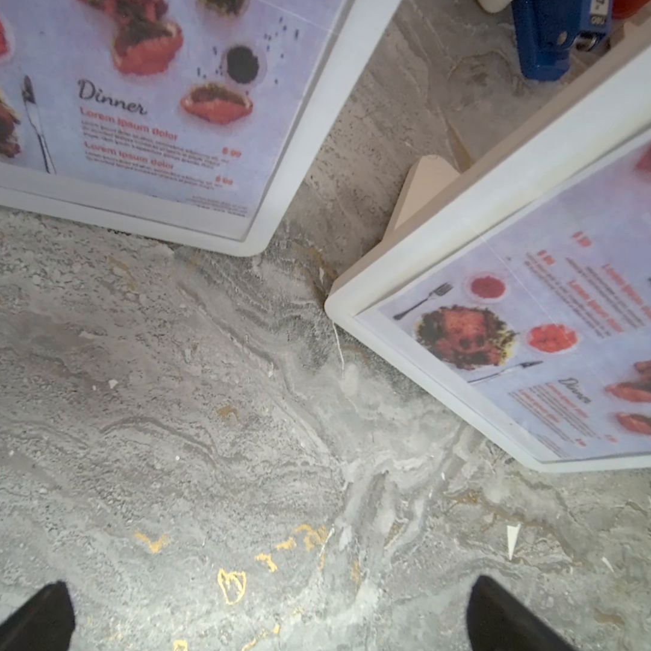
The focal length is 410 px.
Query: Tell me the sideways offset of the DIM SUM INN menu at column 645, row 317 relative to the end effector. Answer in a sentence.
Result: Measured left/right from the fingertips, the DIM SUM INN menu at column 645, row 317 sits 12.8 centimetres right.
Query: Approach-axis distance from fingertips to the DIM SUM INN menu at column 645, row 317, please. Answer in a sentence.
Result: To be level with the DIM SUM INN menu at column 645, row 317, the gripper must still advance 6.7 centimetres.
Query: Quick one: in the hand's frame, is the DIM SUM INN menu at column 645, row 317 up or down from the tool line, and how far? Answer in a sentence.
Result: The vertical component of the DIM SUM INN menu at column 645, row 317's offset from the gripper axis, in the wrist image, is 4.0 centimetres up.
